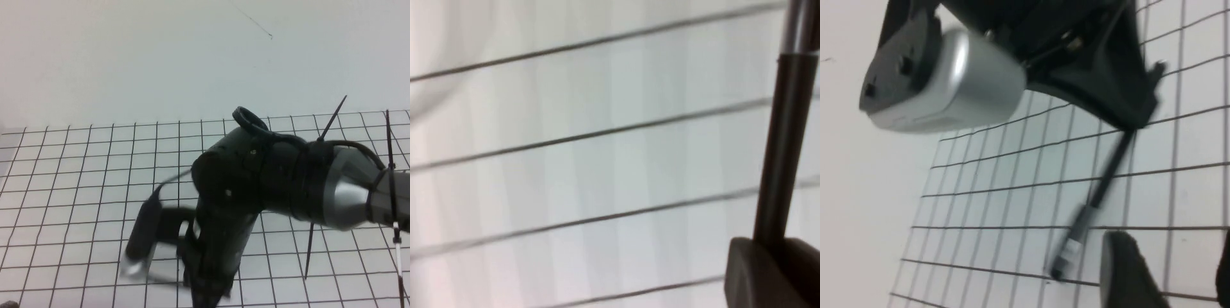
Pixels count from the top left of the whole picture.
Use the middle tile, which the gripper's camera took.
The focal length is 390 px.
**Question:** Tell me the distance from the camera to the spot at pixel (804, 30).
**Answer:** Roughly 0.100 meters.

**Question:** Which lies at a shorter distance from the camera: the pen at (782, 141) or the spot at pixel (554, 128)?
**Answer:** The pen at (782, 141) is nearer.

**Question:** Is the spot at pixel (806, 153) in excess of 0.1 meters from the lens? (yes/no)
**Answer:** Yes

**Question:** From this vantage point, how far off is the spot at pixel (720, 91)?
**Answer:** It's 0.195 meters away.

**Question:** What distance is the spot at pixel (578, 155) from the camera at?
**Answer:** Somewhere near 0.207 meters.

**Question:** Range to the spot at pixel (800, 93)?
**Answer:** I'd estimate 0.104 meters.

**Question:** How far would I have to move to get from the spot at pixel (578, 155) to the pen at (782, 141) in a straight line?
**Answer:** Estimated: 0.119 meters.

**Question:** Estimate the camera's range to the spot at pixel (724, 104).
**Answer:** The depth is 0.196 meters.

